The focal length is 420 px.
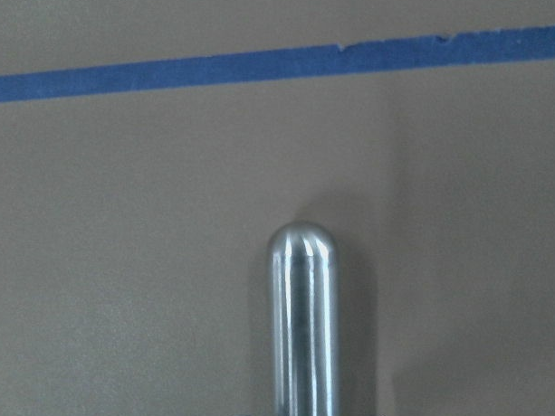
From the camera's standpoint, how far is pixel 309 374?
0.475ft

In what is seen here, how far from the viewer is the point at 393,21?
0.442ft

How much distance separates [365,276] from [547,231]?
0.061m

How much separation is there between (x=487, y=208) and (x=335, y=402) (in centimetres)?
8.6

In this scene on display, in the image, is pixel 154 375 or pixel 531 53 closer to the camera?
pixel 531 53

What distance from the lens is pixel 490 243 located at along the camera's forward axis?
0.465 ft

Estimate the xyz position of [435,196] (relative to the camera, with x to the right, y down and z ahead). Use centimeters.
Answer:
(5.3, -0.4, 14.2)

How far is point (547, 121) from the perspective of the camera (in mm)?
132

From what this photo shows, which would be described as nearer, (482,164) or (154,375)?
(482,164)

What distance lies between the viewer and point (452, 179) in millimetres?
140

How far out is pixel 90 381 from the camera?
181mm

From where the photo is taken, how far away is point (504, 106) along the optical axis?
133mm

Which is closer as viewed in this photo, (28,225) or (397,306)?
(397,306)

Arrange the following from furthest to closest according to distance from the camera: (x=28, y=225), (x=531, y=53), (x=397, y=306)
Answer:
1. (x=28, y=225)
2. (x=397, y=306)
3. (x=531, y=53)

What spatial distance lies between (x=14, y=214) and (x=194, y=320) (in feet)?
0.281

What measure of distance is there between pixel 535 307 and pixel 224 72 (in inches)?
5.28

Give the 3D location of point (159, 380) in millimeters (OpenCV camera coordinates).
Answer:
(-49, 72, 174)

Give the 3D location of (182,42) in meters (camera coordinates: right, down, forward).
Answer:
(-0.033, -0.058, 0.147)

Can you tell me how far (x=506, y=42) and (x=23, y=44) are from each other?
6.63 inches

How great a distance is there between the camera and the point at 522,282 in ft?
0.467

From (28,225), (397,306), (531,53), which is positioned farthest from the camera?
(28,225)

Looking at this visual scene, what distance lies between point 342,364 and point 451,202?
72mm

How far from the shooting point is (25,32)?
157mm
